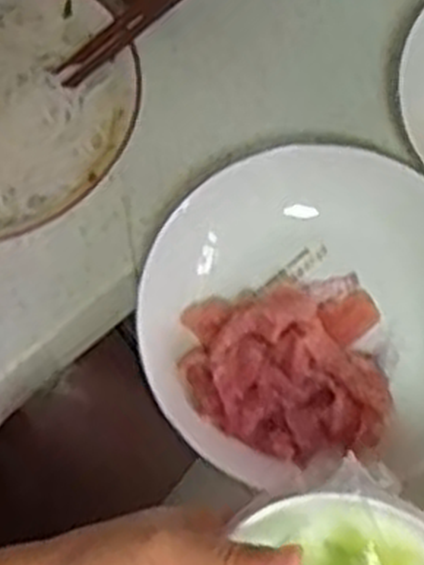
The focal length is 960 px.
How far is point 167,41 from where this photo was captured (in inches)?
23.21

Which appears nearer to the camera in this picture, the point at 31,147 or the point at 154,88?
the point at 31,147

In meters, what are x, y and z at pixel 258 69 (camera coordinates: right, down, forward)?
(0.029, -0.132, 0.584)

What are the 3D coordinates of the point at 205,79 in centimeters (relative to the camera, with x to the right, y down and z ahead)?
(-0.4, -12.5, 58.1)

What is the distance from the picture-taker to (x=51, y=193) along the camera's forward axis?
0.513 meters

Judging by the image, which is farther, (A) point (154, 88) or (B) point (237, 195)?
(A) point (154, 88)

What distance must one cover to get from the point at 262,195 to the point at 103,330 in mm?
134

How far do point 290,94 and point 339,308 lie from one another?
14.5cm

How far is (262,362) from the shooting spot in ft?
1.586

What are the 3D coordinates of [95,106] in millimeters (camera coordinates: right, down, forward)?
(-65, -99, 530)

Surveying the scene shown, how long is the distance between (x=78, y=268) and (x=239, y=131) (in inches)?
4.92

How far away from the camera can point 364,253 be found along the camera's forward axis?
20.42 inches

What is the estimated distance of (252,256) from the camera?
0.529 meters

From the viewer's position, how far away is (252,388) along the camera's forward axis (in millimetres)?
482

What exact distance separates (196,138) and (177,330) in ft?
0.405

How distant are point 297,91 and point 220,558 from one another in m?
0.331

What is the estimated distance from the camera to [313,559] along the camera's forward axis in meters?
0.372

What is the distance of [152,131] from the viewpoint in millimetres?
565

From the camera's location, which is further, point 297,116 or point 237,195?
point 297,116

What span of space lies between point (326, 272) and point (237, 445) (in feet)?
0.356

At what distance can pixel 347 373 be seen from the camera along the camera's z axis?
47.7 centimetres
